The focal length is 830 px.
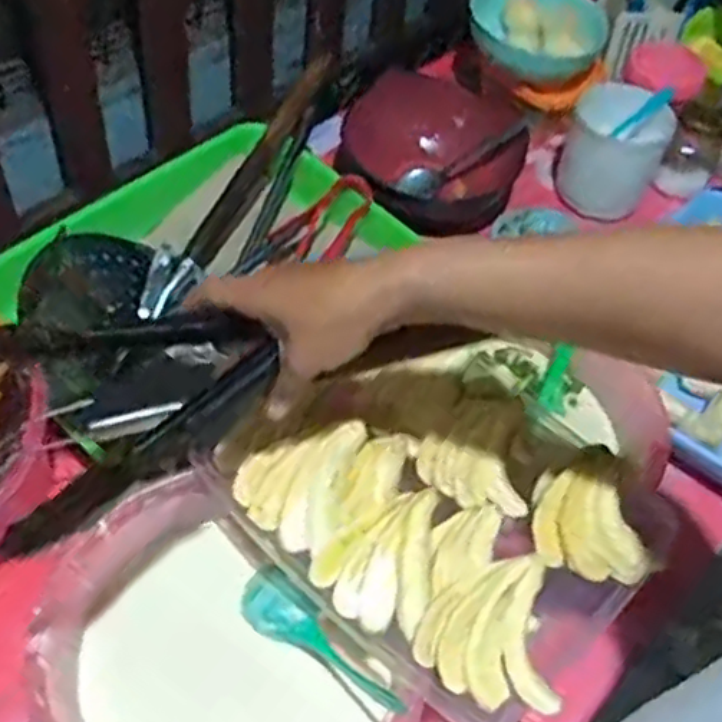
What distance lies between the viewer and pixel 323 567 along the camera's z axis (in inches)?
20.04

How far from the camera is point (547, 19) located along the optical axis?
938mm

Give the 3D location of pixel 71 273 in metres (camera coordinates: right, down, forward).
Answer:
(-0.236, -0.069, 0.704)

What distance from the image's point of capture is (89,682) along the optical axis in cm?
50.8

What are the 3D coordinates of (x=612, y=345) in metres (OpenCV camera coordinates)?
(0.126, -0.007, 0.414)

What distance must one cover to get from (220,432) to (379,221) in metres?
0.326

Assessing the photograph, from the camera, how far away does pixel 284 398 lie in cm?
48.5

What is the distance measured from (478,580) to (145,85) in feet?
3.625

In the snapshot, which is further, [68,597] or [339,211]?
[339,211]

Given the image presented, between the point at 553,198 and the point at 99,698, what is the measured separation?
668 millimetres

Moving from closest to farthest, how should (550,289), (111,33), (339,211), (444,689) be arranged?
(550,289), (444,689), (339,211), (111,33)

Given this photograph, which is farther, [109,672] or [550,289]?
[109,672]

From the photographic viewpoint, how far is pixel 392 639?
1.611 feet

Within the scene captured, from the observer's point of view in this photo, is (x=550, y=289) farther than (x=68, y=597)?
No

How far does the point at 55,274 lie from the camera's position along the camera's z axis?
0.692m

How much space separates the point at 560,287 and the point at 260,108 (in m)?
1.172

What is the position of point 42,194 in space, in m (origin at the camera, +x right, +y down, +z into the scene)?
(-0.483, -0.247, 1.328)

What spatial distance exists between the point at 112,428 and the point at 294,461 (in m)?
0.116

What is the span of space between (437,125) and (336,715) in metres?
0.597

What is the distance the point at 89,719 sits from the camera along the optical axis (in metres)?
0.496

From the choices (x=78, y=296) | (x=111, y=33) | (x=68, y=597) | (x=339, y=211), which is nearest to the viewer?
(x=68, y=597)

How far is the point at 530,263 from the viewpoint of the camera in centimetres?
40.4

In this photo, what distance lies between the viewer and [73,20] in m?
1.253
